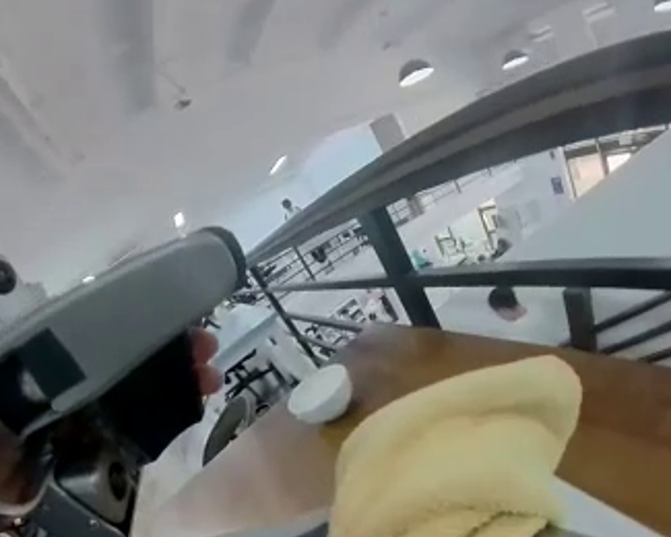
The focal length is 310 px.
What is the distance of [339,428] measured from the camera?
1.308 feet

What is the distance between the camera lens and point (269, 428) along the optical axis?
19.89 inches

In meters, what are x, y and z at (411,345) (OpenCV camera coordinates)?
(0.124, 0.125, 0.496)

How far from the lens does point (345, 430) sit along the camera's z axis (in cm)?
38.5

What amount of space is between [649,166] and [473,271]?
151.3cm

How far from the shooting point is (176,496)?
458 millimetres

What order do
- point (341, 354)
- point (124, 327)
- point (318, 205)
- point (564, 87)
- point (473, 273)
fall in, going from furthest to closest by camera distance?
1. point (318, 205)
2. point (341, 354)
3. point (473, 273)
4. point (564, 87)
5. point (124, 327)

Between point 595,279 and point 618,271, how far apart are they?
3.2 cm

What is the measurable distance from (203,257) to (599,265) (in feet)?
1.34

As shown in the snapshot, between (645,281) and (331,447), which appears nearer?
(645,281)

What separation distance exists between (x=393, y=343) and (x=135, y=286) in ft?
1.62

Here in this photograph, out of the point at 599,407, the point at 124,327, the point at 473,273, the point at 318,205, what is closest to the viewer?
the point at 124,327

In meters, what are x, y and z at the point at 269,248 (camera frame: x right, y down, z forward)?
(-0.260, -0.080, 1.292)

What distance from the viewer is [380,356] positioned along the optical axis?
1.708 feet

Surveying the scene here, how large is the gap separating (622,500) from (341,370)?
1.244ft

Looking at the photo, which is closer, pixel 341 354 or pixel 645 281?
pixel 645 281

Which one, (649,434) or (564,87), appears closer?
(649,434)

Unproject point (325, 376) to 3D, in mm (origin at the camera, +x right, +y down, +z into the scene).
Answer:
(-20, 164, 468)

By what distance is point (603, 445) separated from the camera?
0.17 meters

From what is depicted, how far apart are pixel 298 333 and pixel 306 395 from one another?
1.56 metres

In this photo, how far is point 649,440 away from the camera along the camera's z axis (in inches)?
5.54

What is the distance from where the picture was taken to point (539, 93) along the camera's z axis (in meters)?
0.26

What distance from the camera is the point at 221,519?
0.34 m
